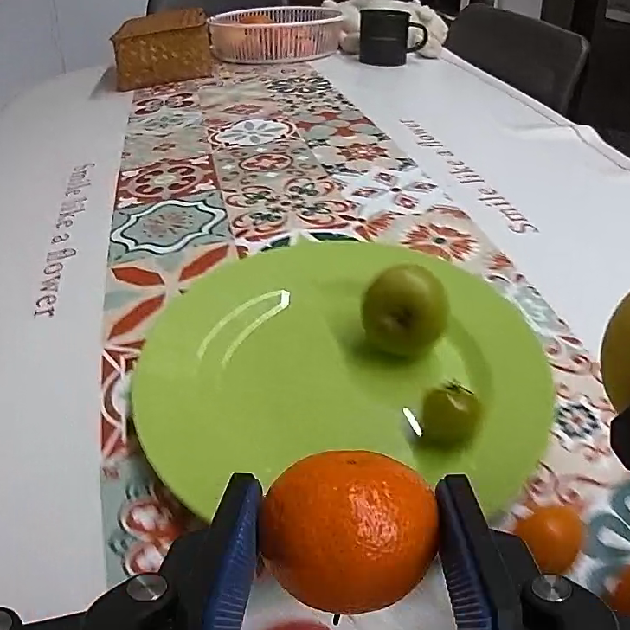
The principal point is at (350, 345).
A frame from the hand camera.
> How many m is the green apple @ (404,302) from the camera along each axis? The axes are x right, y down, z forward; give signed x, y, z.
0.029, -0.027, 0.273
